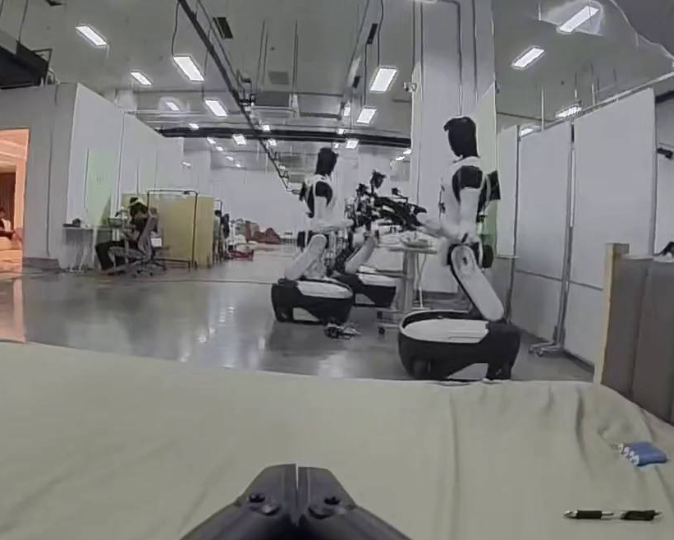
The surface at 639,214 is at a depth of 242 cm.
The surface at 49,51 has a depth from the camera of 638 cm.
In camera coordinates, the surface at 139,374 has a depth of 100 cm.
